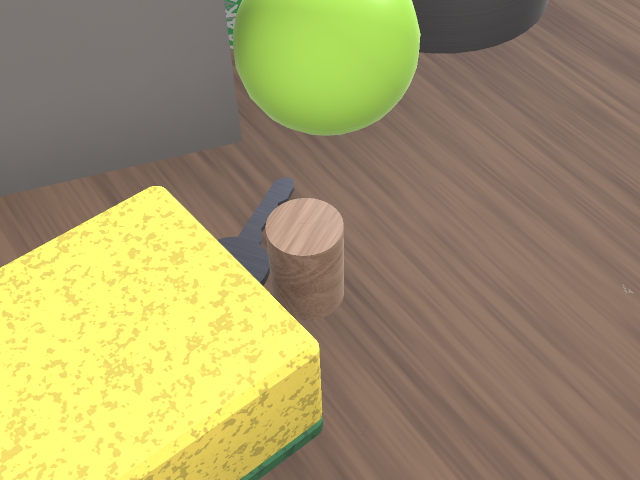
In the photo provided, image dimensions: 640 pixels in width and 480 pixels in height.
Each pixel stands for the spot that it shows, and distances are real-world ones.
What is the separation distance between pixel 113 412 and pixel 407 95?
0.590ft

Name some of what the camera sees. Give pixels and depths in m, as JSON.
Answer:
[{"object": "cylinder", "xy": [306, 257], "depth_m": 0.231}]

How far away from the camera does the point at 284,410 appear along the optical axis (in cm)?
20.5

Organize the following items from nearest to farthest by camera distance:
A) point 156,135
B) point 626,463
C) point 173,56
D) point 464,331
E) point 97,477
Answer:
point 97,477, point 626,463, point 464,331, point 173,56, point 156,135

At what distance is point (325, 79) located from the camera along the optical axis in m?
0.267

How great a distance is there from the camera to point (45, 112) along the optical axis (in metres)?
0.272

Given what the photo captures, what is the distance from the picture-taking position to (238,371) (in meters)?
0.194

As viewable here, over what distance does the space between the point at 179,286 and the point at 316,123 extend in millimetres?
93

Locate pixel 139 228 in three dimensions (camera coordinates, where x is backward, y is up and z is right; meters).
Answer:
(-0.225, 0.003, -0.048)

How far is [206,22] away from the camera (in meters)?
0.266

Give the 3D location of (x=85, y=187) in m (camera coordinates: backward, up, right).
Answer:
(-0.293, 0.018, -0.081)

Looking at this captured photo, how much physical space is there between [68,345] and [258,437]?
5.0 centimetres

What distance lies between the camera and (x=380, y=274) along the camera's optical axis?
0.264 meters

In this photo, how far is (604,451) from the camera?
0.730ft

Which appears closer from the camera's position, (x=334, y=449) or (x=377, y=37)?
(x=334, y=449)

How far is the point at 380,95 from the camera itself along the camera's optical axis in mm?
277

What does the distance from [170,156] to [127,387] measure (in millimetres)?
126
